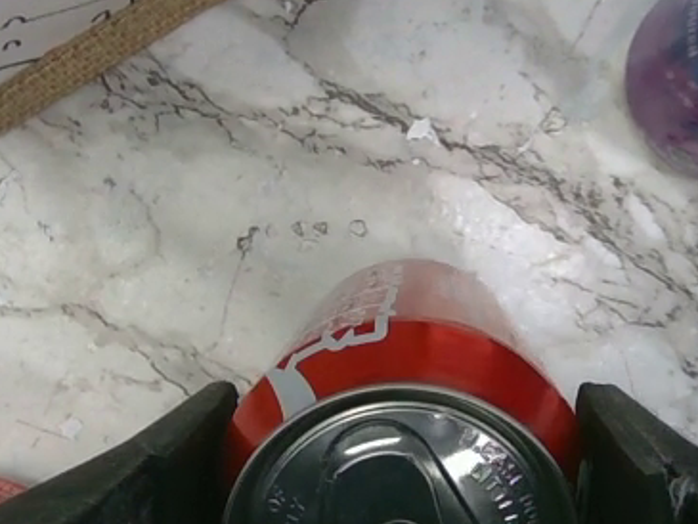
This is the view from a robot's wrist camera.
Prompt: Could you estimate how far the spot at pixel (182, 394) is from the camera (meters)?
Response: 0.253

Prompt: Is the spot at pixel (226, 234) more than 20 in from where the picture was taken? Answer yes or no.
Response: No

